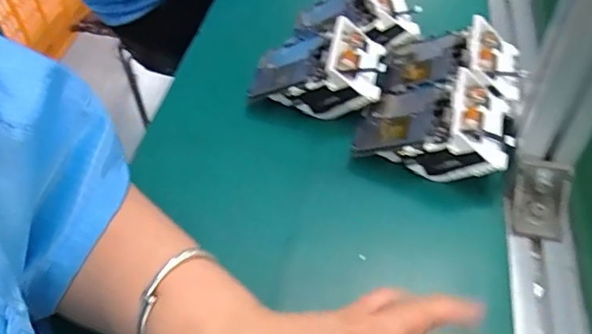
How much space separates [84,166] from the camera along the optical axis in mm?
307

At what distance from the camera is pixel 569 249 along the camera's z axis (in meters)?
0.38

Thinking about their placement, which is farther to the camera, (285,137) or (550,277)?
(285,137)

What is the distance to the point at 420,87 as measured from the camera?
1.426 feet

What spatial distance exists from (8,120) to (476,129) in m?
0.31

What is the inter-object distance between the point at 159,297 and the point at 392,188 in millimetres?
210

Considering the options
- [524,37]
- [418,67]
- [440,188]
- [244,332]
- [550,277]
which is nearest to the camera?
[244,332]

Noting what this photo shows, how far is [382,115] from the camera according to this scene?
0.43 metres

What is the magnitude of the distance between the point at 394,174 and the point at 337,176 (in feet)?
0.15

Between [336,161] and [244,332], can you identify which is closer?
[244,332]

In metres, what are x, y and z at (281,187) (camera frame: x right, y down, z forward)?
(-0.012, 0.017, 0.458)

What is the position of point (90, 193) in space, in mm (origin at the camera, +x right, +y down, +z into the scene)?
(-116, 15, 305)

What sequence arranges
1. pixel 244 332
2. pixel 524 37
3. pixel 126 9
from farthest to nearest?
pixel 126 9 → pixel 524 37 → pixel 244 332

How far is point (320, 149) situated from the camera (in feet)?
1.44

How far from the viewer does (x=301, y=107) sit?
459 millimetres

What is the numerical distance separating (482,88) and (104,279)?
11.99 inches

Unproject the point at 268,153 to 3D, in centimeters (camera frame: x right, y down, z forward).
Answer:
(-2.3, -1.3, 46.5)

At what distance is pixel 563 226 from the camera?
0.38 metres

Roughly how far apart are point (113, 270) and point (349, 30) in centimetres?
29.1

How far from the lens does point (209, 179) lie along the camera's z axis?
0.49m

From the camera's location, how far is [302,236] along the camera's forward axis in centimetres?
45.1

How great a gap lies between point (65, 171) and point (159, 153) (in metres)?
0.22

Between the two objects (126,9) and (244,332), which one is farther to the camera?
(126,9)
